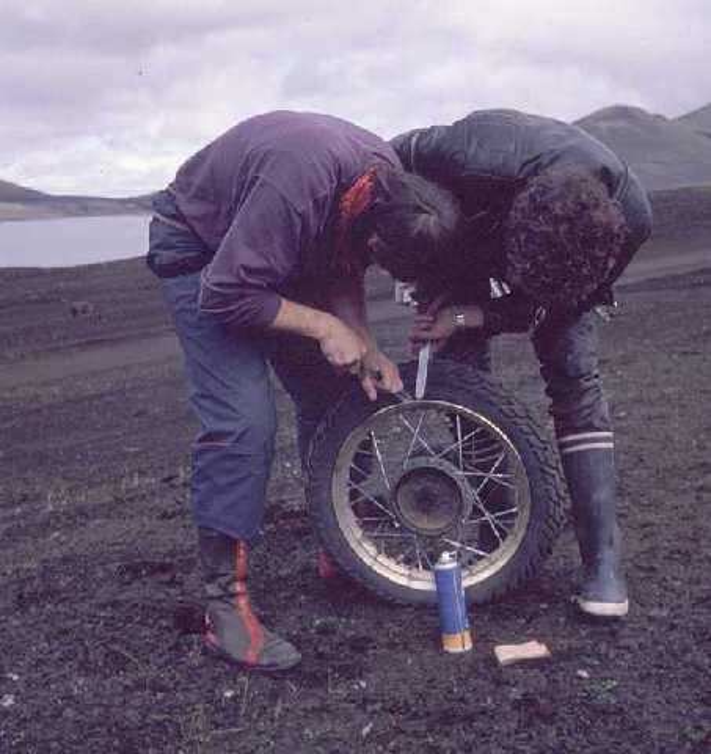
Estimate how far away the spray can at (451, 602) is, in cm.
381.8
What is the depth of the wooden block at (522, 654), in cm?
370.3
